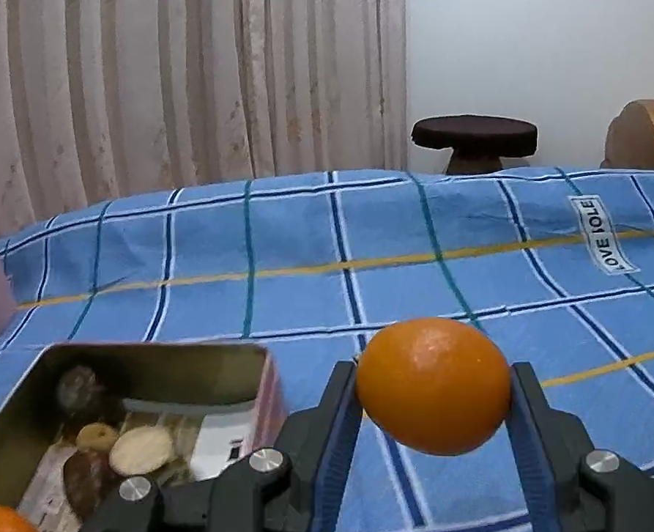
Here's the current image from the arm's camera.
(1) What's the camera depth reading for the spot at 562,327? Report lengths in centimetres.
Solution: 26.9cm, roughly.
(2) Determine whether the spot at 233,21 is positioned at a distance of less than 300cm from the camera. Reply YES or NO.
Solution: YES
(3) How much farther from the viewer is the spot at 106,169 than the spot at 266,500? Report lengths in centimetres.
Solution: That's about 101.9cm.
(4) How big is the depth gap between the spot at 469,113 and the spot at 578,412? Report lengths in centimetres.
Solution: The spot at 469,113 is farther by 224.2cm.
(5) Say whether the spot at 283,324 is located less than 20cm from the camera that shot this. Reply YES or NO.
Solution: NO
